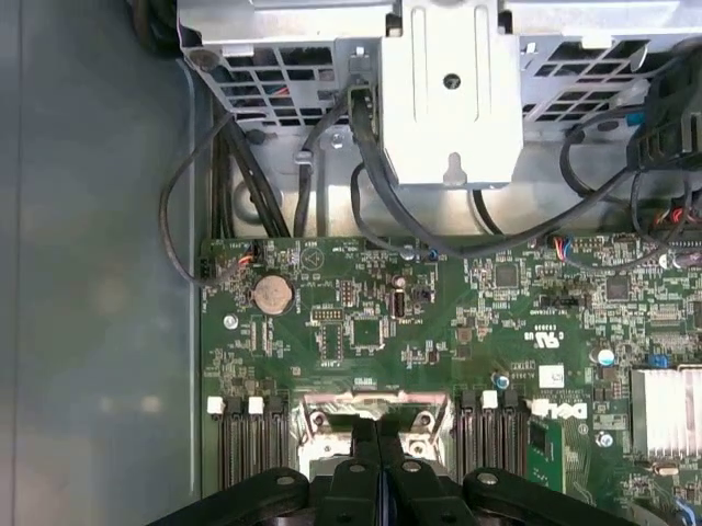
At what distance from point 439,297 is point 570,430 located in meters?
0.10

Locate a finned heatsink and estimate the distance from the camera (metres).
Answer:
(669, 412), 0.215 metres

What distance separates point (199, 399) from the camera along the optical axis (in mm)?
230

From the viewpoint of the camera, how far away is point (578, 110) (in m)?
0.22

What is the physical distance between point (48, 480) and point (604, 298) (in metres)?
0.25

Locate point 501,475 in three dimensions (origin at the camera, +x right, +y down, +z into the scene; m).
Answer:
(0.038, 0.052, 0.108)

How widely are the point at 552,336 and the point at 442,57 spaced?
0.500ft

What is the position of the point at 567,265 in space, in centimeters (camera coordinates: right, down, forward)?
(11.5, -0.1, 22.8)

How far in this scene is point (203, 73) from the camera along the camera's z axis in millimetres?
178

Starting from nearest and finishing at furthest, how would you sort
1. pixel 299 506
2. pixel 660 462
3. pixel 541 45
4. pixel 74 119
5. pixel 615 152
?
pixel 299 506
pixel 74 119
pixel 541 45
pixel 660 462
pixel 615 152

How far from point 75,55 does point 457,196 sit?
18.5cm

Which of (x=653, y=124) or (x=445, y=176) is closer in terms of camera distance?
(x=445, y=176)

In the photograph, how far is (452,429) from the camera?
0.741 feet

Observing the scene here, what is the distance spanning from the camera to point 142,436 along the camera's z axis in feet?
0.57

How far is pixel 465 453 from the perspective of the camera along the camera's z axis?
0.734 ft

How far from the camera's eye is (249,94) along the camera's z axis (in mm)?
199

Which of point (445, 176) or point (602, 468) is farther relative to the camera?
point (602, 468)

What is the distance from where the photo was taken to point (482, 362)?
227mm
